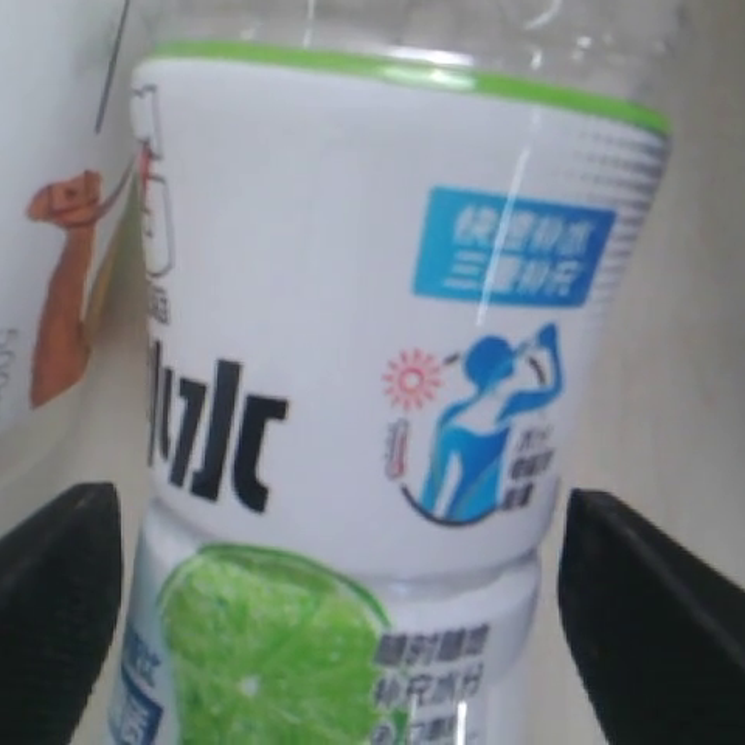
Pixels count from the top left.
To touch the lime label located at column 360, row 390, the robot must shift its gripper 0 mm to the right, 39 mm up and 28 mm back.
